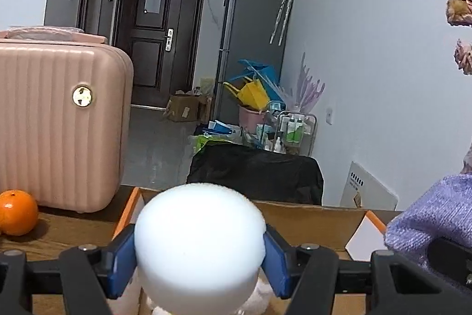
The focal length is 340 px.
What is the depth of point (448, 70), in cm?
86.1
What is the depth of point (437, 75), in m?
0.926
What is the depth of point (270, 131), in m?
2.185
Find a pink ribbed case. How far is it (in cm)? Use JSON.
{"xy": [28, 121], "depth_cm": 40.9}
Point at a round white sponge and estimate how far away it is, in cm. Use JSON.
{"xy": [201, 245], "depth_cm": 12.2}
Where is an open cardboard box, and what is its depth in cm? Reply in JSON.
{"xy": [313, 222], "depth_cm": 44.5}
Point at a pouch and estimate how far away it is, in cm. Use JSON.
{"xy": [456, 218], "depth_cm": 13.8}
